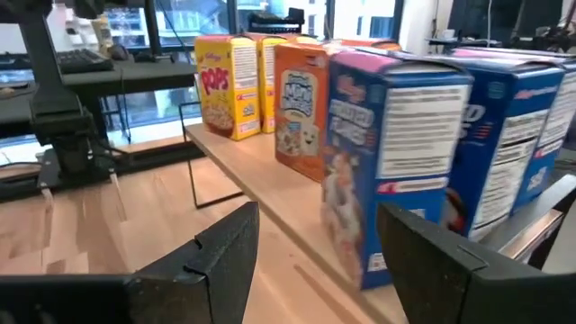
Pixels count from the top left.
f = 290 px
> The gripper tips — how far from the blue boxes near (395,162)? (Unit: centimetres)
4.8 cm from the fingertips.
